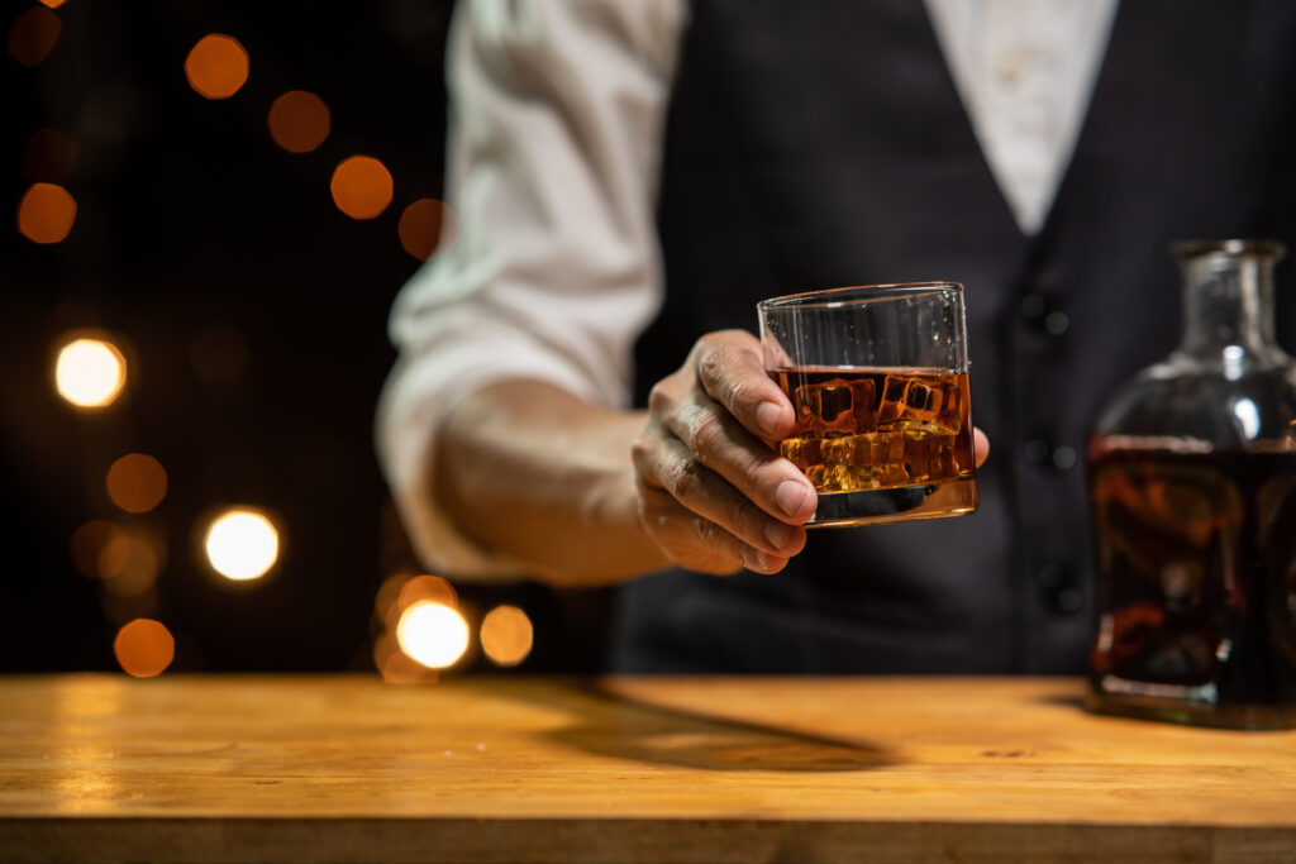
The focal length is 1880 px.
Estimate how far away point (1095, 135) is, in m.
1.03
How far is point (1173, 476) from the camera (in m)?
0.81
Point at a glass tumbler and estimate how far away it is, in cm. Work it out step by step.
Position in the image: (876, 399)
Edge pixels: (841, 287), (915, 519)
Size in pixels = √((915 − 841)² + (519 − 287)²) = 244 px
Real size ≈ 9.3 cm
Distance = focal length × real size / size in pixels = 1880 × 9.3 / 244 = 71.7 cm
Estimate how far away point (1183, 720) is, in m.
0.82
